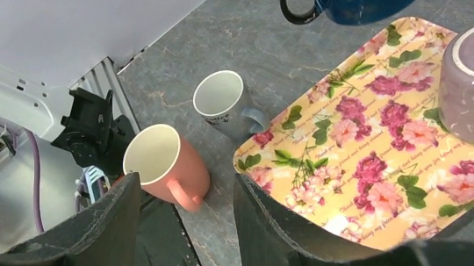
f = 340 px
Measured end to end, the orange mug at (172, 170) is approximately 11.7 cm.
From the image, the width of the orange mug at (172, 170) is estimated at 7.3 cm.
